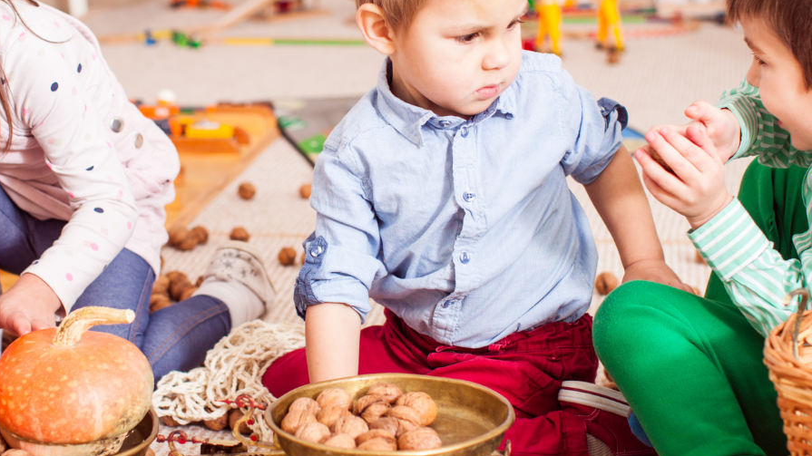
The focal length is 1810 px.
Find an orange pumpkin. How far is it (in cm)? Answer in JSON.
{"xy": [70, 388], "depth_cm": 141.4}
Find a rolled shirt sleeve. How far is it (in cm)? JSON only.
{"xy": [339, 240], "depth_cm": 162.6}
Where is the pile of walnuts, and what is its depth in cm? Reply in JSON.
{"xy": [366, 419], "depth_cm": 141.9}
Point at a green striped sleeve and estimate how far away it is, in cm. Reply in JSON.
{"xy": [748, 266], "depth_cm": 147.7}
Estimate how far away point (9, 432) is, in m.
1.432
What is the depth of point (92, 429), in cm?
141.3
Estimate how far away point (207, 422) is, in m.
1.770
